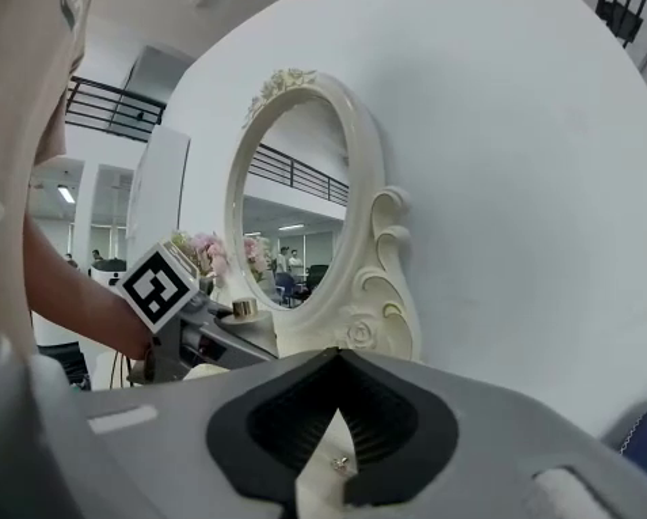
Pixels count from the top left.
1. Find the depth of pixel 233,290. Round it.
Roughly 59 cm
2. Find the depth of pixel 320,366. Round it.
Roughly 9 cm
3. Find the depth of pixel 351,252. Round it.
Roughly 33 cm
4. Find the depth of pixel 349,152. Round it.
Roughly 33 cm
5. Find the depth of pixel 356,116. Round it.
Roughly 33 cm
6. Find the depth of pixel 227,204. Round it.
Roughly 61 cm
